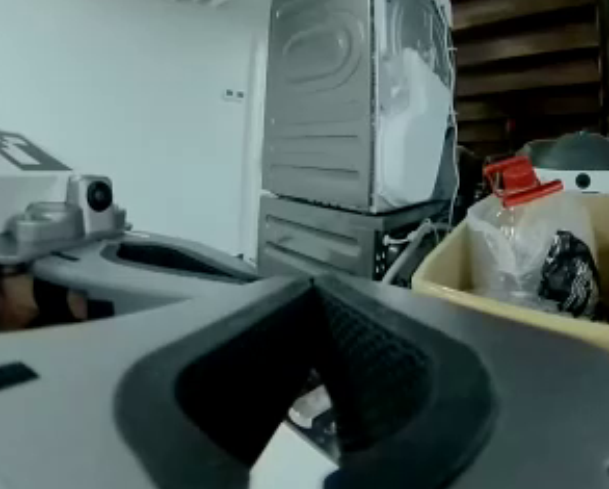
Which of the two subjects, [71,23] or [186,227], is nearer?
[71,23]

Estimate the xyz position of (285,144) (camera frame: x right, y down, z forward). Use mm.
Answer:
(-64, -321, 997)

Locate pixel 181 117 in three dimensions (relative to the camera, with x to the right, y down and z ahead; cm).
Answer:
(-97.7, -93.3, 222.7)

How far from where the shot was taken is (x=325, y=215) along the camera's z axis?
3.042 feet

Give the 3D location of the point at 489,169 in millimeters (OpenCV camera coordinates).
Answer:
(420, -145, 639)

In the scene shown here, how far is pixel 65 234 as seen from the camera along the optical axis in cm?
14.2

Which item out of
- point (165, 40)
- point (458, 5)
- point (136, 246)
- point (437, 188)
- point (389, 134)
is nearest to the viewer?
point (136, 246)

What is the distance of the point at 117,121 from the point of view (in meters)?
1.94

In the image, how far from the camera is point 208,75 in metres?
2.26

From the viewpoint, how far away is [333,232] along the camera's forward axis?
3.004ft

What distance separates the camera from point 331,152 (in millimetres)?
863

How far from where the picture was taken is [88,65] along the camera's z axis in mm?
1677

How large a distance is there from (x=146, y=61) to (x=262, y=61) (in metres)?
1.06

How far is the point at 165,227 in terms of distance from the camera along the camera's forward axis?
2.38 meters

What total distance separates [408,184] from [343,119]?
0.818 ft

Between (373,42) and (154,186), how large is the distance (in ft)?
6.70

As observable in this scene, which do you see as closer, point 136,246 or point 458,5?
point 136,246

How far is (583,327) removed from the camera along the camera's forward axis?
0.28 metres

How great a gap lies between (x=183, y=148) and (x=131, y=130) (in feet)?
1.40

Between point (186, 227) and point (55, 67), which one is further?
point (186, 227)

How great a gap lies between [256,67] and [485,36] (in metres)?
1.93

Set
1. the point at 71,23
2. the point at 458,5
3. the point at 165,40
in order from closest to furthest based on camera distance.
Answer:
the point at 458,5 < the point at 71,23 < the point at 165,40

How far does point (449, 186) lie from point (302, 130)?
53.2 cm
